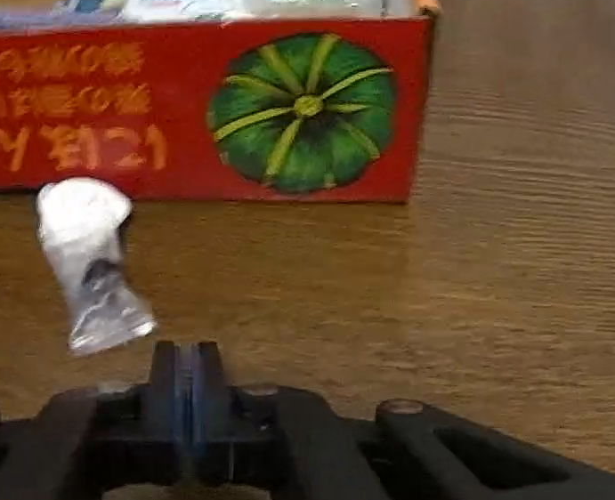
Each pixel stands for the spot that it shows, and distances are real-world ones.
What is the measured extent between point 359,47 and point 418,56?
0.019 m

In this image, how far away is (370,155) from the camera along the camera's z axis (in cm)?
21.6

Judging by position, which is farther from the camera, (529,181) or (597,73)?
(597,73)

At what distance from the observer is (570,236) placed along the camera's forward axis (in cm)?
22.1

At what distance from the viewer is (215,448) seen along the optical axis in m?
0.096

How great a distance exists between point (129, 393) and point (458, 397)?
0.329 ft

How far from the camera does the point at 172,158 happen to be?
216mm

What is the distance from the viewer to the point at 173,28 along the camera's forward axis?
18.2cm

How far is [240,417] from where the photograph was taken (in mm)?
104

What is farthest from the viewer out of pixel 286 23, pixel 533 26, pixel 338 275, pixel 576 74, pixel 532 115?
pixel 533 26

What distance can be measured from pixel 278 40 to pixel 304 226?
0.214 feet

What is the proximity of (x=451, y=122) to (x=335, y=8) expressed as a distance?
0.230 ft

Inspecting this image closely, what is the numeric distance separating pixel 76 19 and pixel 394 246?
0.412ft

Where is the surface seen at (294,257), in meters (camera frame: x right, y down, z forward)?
(-0.004, 0.002, 0.212)

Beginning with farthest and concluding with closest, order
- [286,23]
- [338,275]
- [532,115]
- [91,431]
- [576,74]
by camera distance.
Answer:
[576,74], [532,115], [338,275], [286,23], [91,431]

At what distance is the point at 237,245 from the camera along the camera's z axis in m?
0.216

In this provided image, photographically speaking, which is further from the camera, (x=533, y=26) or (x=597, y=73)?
(x=533, y=26)

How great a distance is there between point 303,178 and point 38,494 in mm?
168

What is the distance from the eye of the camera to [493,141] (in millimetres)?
264

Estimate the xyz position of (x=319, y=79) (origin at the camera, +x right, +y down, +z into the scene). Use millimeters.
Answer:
(4, -51, 195)

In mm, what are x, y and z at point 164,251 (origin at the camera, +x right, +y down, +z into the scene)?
(-47, 1, 213)

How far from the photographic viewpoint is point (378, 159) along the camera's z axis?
0.217 metres
